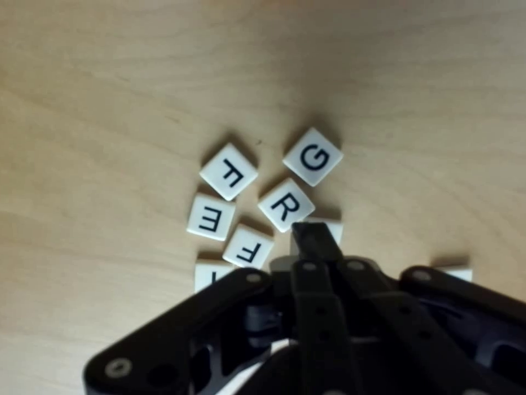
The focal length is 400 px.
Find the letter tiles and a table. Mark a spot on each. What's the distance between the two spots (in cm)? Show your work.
Letter tiles: pixel (211, 216), depth ≈ 17.7 cm
Table: pixel (50, 219), depth ≈ 18.5 cm
Difference in the image plane ≈ 7.5 cm
Depth difference = 18.5 - 17.7 = 0.8 cm
Distance = sqrt(difference in the image plane^2 + depth difference^2) = sqrt(7.5^2 + 0.8^2) = 7.5 cm
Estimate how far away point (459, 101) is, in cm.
16.2
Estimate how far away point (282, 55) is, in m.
0.156
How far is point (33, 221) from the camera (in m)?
0.185
